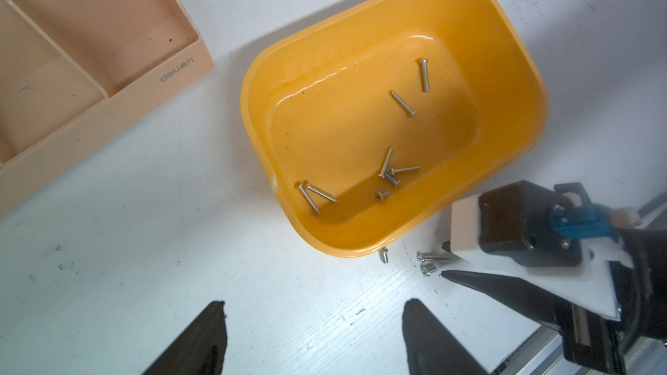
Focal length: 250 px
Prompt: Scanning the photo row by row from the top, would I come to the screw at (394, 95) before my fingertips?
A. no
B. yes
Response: B

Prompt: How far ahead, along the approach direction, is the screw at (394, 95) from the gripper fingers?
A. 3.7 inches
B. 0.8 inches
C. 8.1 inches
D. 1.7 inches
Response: C

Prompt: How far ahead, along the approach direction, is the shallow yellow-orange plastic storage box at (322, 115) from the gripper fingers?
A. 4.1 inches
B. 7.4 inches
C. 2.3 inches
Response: B

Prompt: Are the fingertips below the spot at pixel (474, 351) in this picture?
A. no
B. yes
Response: A

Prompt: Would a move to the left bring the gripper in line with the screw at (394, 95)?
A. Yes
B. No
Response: B

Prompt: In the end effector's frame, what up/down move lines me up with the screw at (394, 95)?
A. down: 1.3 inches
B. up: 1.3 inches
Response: B

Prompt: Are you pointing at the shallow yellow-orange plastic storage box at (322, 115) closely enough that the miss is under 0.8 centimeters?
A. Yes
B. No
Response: B

